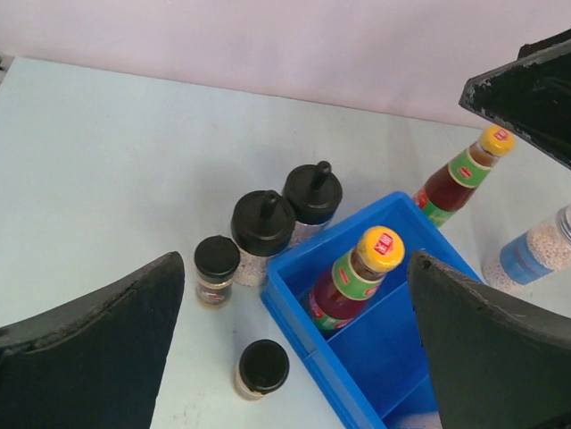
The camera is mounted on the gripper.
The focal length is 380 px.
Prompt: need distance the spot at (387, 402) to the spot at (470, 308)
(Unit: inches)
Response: Around 13.2 in

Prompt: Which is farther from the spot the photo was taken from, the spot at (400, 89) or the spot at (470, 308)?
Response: The spot at (400, 89)

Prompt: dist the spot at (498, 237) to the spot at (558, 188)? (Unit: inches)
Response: Around 7.5 in

